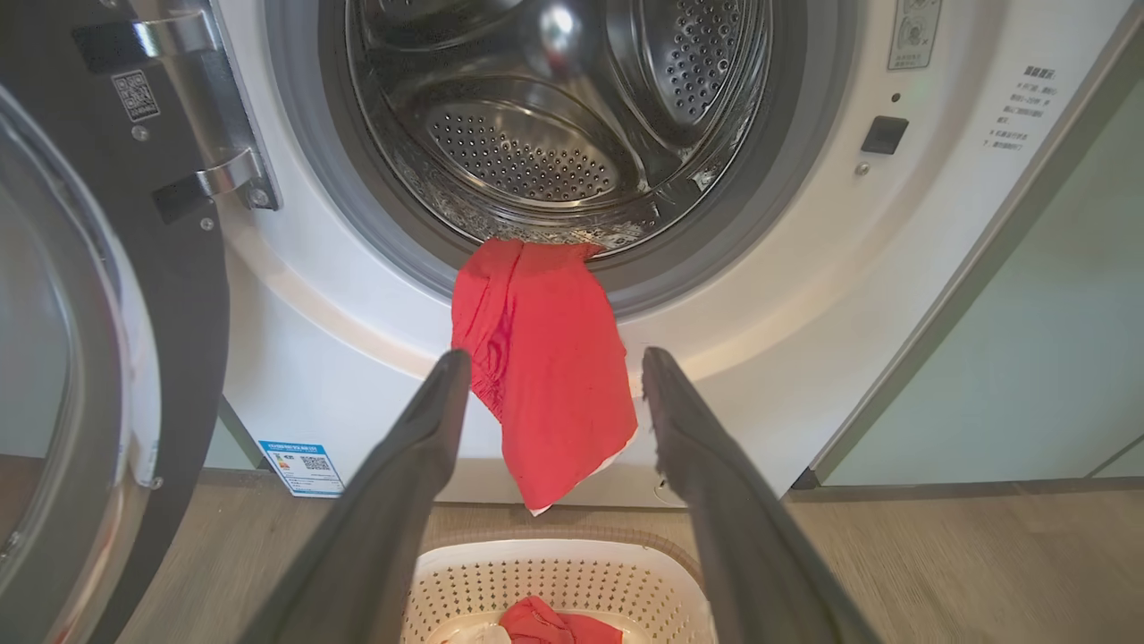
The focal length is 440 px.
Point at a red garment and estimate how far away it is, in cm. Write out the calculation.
Location: (534, 320)
Endpoints: (512, 241), (573, 486)
Apparent span = sqrt((573 - 512)^2 + (486 - 241)^2) = 252 px
Physical span ≈ 21.4 cm
Distance = focal length * physical span / apparent span = 440 * 21.4 / 252 = 37.4 cm
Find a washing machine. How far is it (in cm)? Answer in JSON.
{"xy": [272, 155], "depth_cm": 28.0}
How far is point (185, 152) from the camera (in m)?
0.233
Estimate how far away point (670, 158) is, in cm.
63.0
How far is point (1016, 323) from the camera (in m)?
0.358
